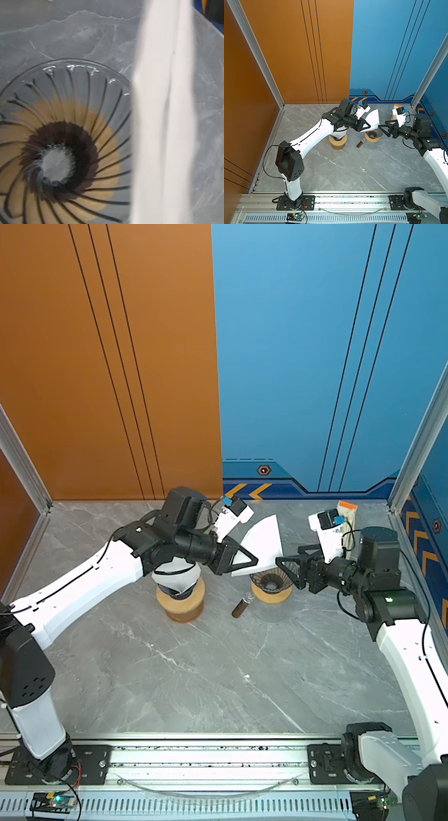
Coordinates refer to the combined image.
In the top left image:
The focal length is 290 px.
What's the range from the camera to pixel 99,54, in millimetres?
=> roughly 428 millimetres
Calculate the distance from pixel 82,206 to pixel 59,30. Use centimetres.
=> roughly 25.6 centimetres
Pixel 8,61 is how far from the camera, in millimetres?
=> roughly 377 millimetres
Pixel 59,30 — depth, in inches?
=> roughly 16.3 inches
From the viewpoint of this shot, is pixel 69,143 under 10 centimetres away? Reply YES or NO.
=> NO
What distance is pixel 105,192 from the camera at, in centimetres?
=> roughly 23.9 centimetres
